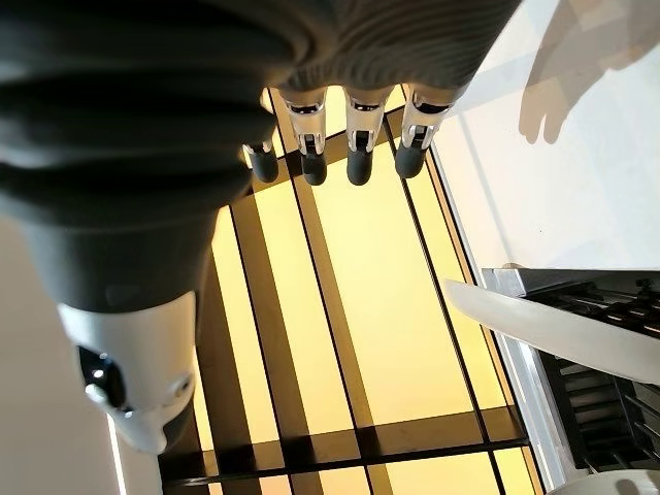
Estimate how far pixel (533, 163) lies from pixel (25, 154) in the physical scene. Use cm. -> 21.7 cm
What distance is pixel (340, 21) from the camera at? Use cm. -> 6.1 cm
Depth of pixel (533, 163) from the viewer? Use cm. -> 18.3 cm
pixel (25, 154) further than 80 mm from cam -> no
